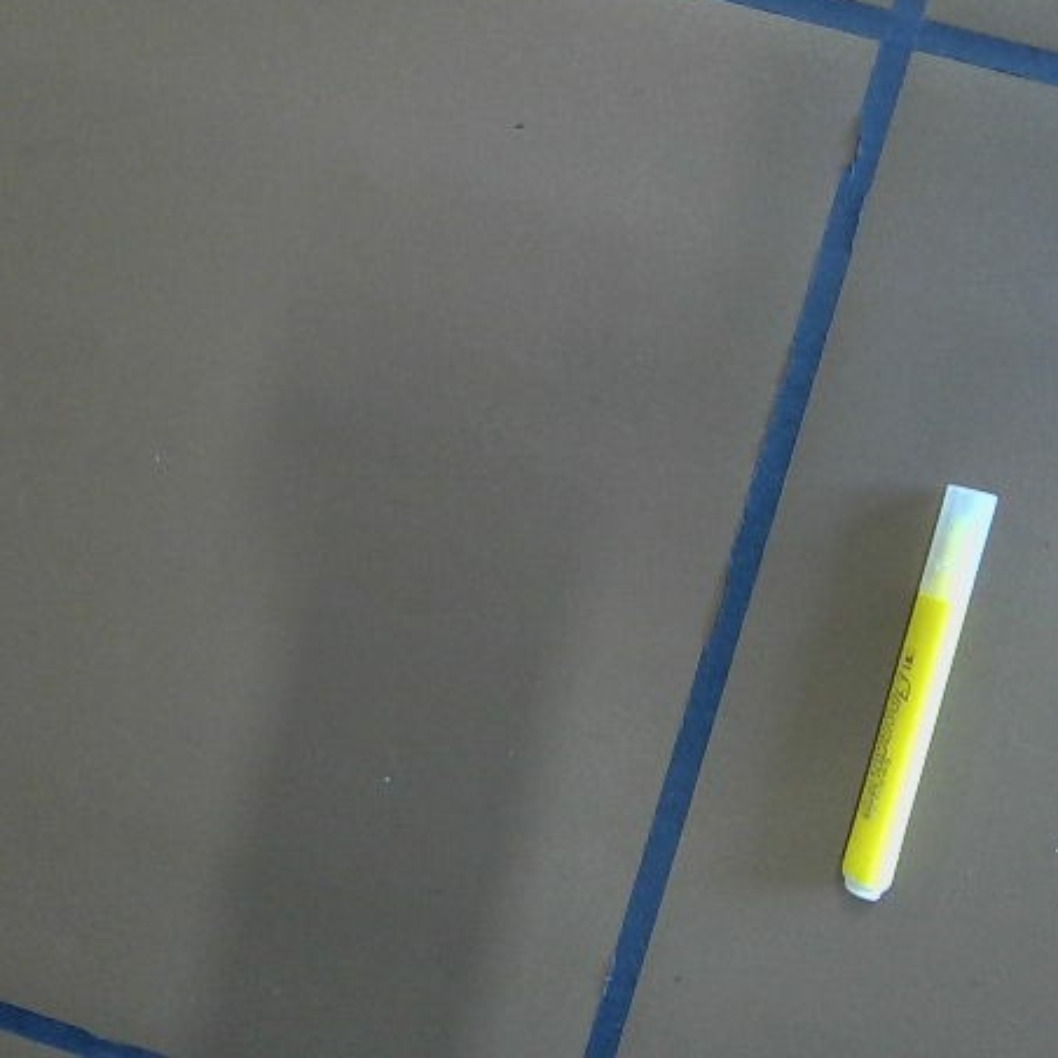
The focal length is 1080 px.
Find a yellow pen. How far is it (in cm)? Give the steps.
Pixel: (963, 525)
Opposite edges: (860, 895), (972, 489)
Size in the image = √((972 − 860)² + (895 − 489)²) = 421 px
Physical size ≈ 13.1 cm
Depth = focal length × physical size / size in the image = 1080 × 13.1 / 421 = 33.6 cm
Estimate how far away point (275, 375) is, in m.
0.358
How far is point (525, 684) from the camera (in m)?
0.355
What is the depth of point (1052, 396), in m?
0.342
